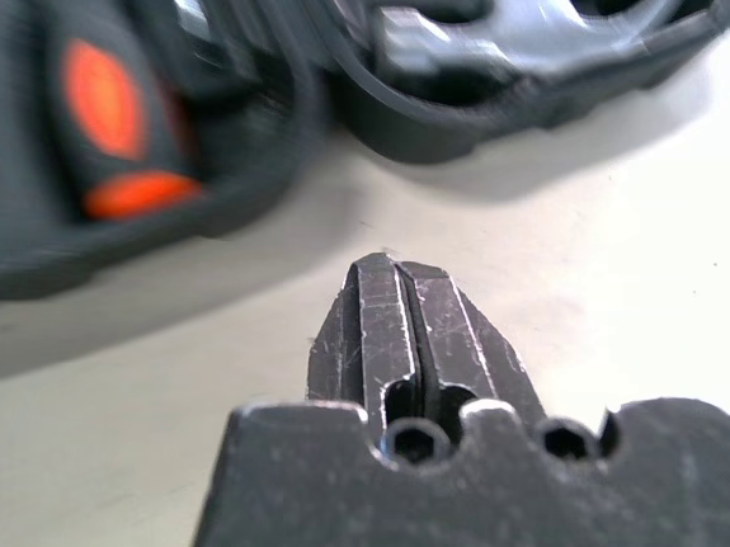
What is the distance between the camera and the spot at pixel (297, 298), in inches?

5.7

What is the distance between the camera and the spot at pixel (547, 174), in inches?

6.6

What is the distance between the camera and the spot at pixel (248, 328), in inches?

5.5

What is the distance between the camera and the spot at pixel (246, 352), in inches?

5.4

